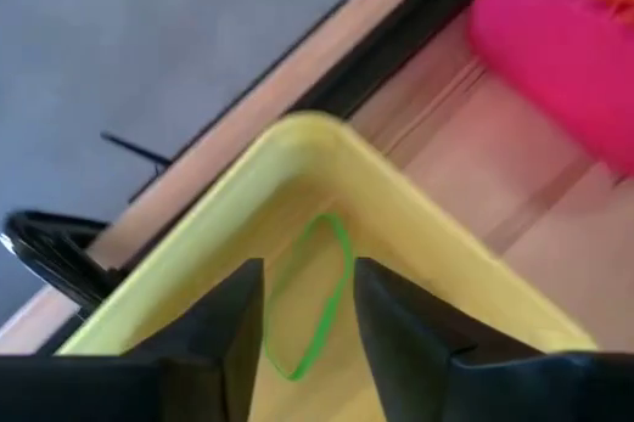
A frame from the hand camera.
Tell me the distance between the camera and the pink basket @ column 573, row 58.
I'd say 145 mm.
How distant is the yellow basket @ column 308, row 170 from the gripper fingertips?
Around 77 mm, I'd say.
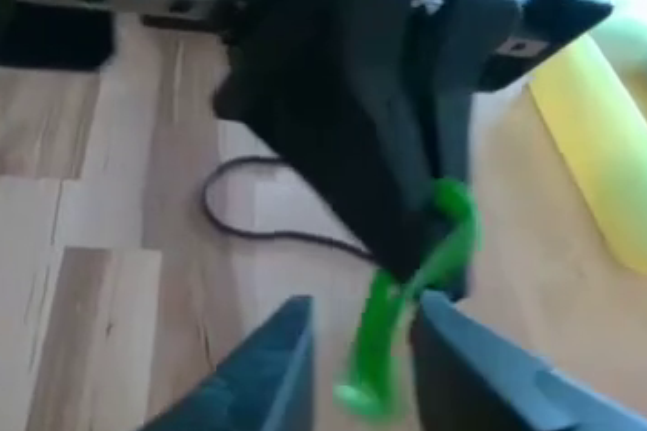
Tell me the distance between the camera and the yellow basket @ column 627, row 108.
I'd say 315 mm.
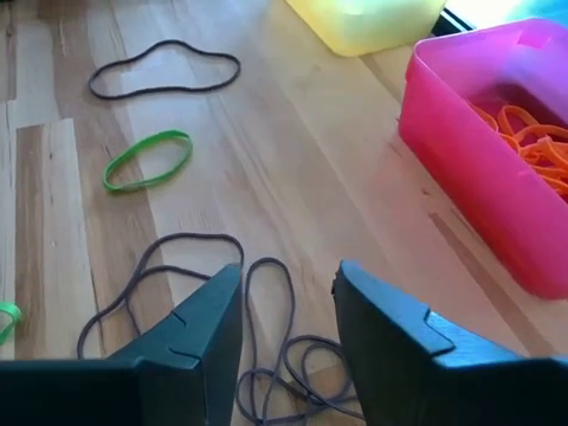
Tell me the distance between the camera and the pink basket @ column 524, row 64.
I'd say 305 mm.
